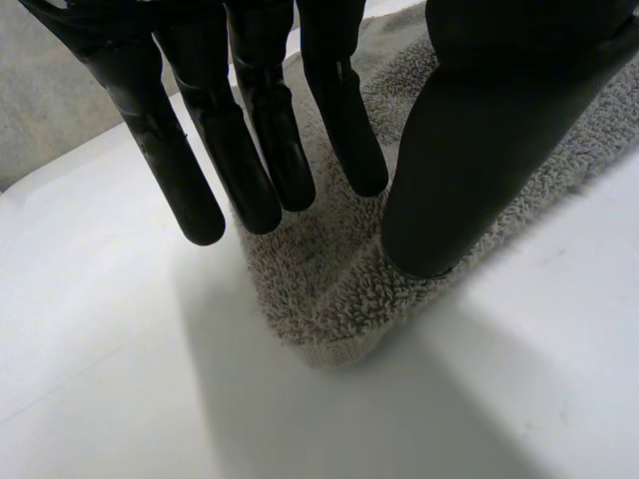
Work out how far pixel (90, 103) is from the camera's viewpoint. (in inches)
~22.9in
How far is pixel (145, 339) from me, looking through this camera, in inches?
~7.1in
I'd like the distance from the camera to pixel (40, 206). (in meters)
~0.404m
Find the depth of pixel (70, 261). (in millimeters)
~266mm
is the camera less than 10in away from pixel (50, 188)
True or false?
false
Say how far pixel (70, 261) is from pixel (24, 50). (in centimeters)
~44.1cm
